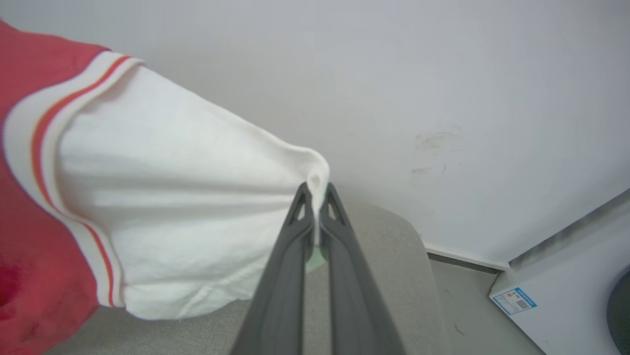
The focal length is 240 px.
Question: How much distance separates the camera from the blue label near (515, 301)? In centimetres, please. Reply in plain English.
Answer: Close to 74.7 centimeters.

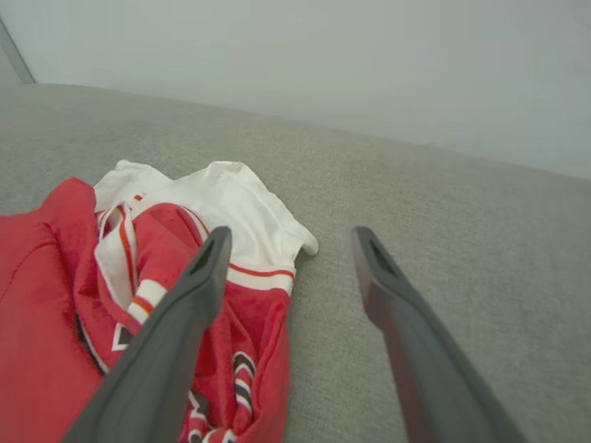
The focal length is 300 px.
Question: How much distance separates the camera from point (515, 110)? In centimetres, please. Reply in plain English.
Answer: Close to 45.4 centimeters.

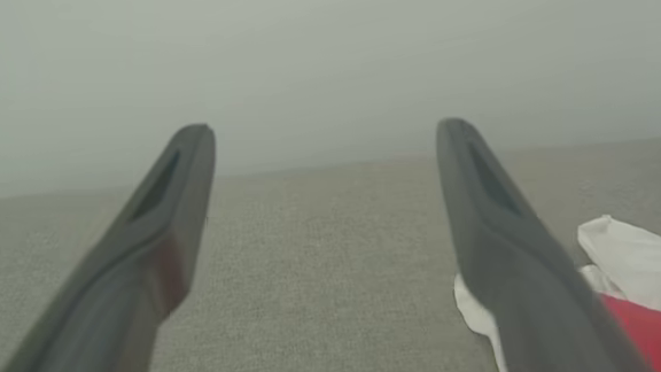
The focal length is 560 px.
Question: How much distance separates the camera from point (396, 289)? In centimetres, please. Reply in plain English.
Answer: Close to 34.6 centimeters.

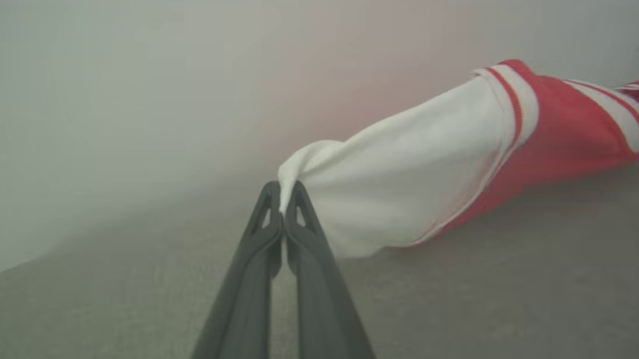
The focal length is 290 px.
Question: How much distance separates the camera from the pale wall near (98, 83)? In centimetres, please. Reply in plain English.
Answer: Close to 32.6 centimeters.

